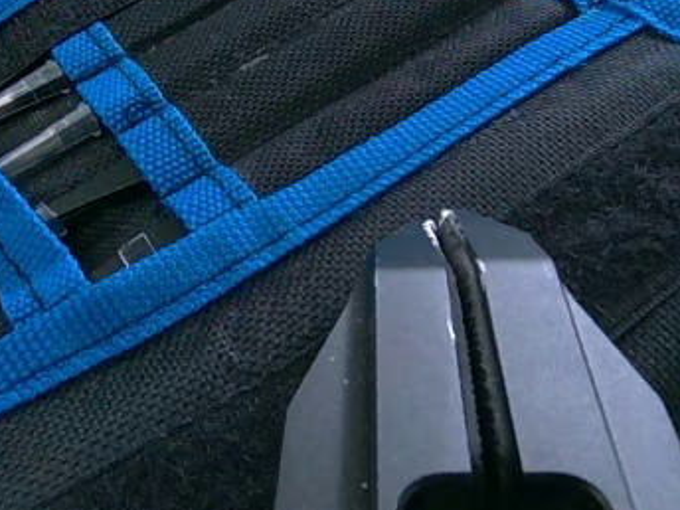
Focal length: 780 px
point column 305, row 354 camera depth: 0.10 m
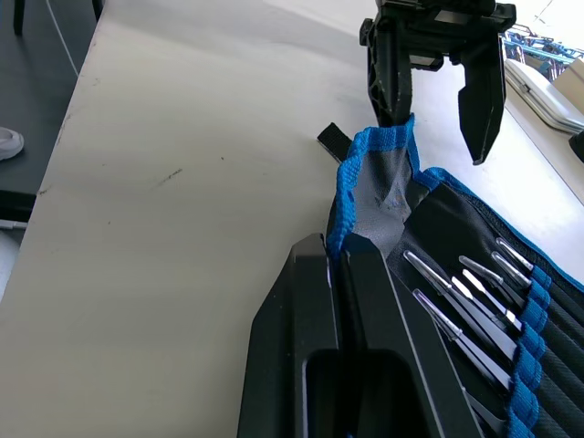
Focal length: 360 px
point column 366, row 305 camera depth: 0.06 m
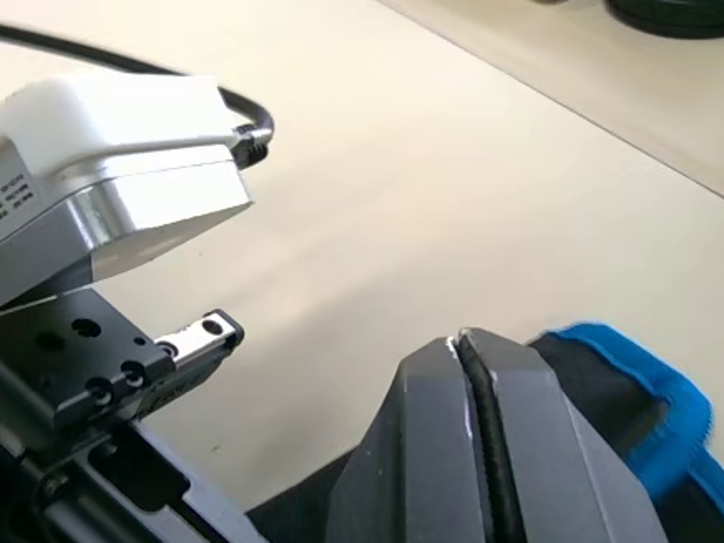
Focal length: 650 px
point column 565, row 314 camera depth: 0.22 m
